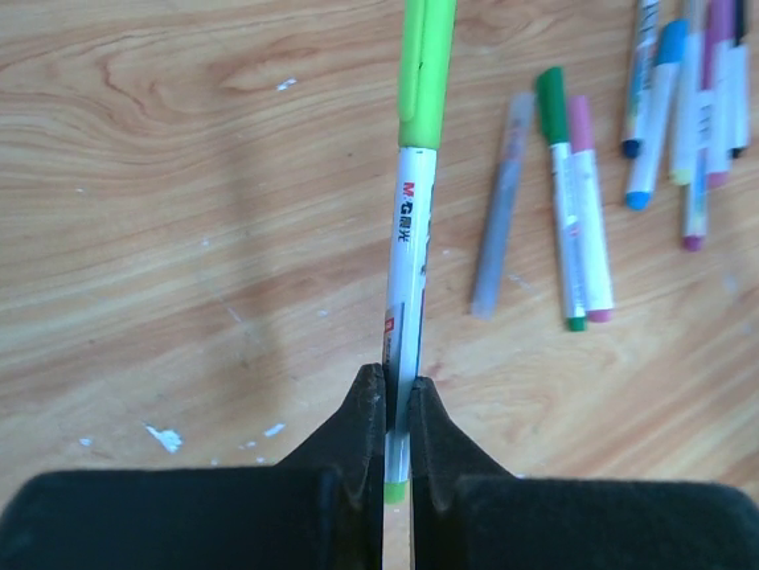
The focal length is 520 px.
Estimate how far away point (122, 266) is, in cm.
20.2
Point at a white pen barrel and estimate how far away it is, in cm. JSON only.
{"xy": [415, 172], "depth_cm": 13.0}
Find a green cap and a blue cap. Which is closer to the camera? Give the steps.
Green cap: at (550, 80), depth ≈ 27.2 cm
Blue cap: at (672, 40), depth ≈ 30.6 cm
Comparison: 27.2 < 30.6
Closer: green cap
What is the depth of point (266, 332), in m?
0.221
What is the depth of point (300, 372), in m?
0.225
